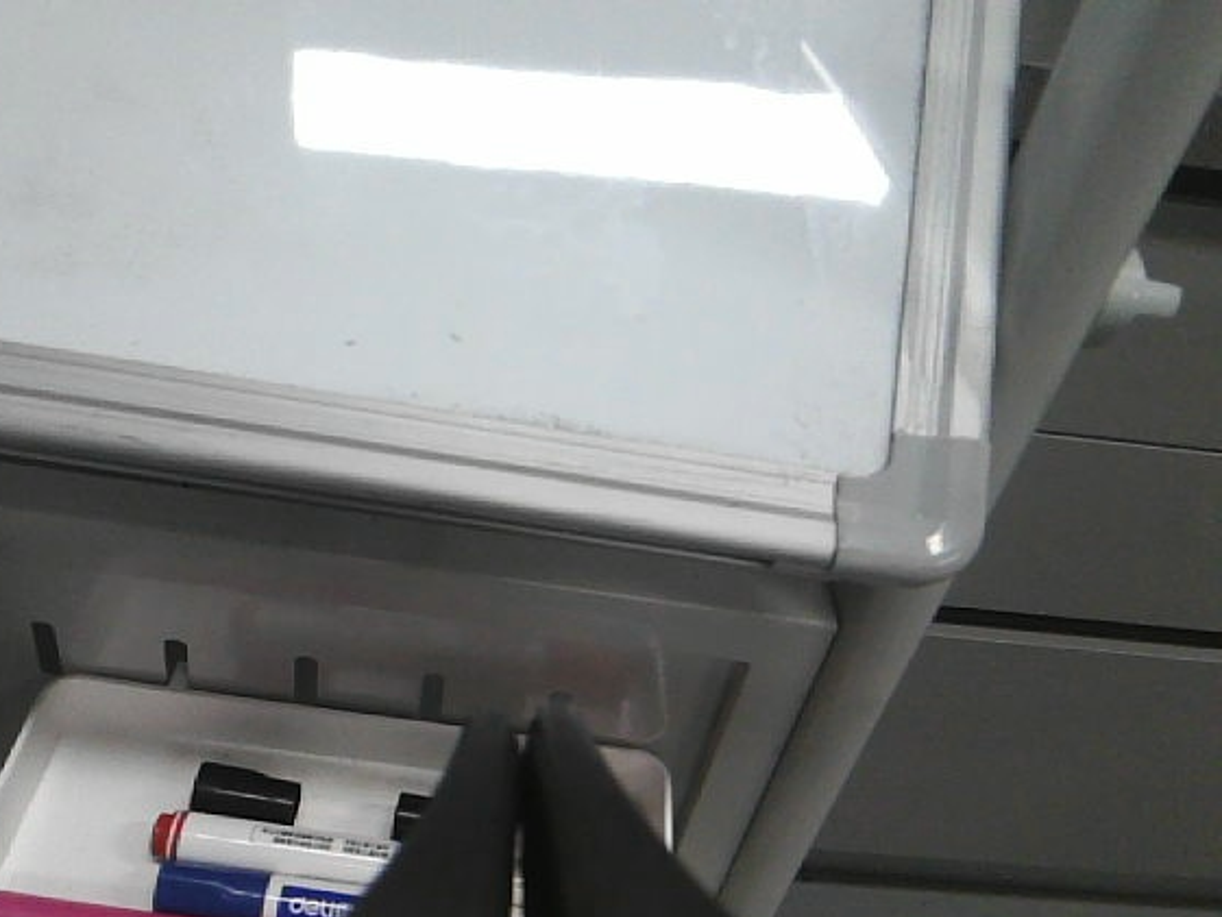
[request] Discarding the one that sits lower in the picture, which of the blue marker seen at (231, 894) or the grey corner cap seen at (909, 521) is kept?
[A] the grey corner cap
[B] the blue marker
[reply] A
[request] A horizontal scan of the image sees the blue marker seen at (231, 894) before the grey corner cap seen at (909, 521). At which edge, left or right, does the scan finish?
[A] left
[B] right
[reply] B
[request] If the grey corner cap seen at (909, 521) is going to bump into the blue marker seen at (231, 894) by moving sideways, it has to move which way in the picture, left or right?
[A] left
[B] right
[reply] A
